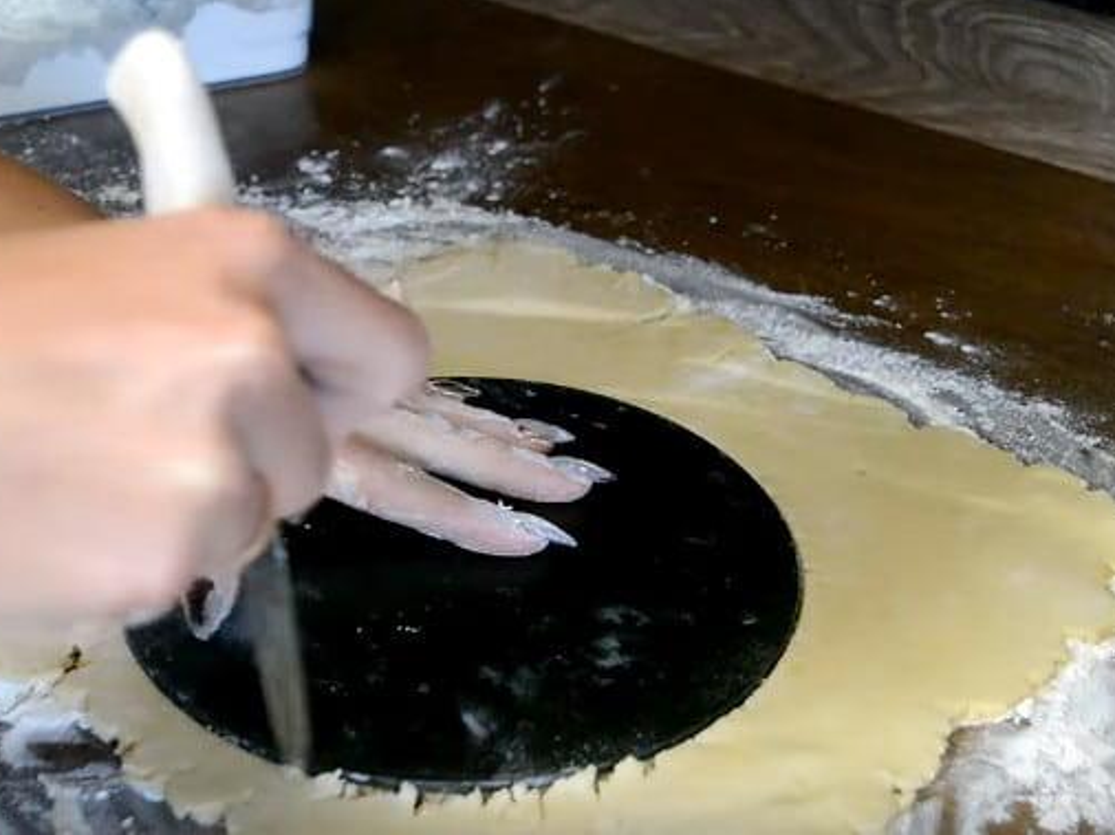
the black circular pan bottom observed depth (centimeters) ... 86.4
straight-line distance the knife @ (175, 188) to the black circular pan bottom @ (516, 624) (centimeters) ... 24.1
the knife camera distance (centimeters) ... 69.1
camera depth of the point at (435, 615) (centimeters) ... 86.8
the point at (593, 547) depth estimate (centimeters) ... 90.1
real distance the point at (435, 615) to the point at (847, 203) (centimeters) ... 38.8
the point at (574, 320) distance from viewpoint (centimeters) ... 107.3
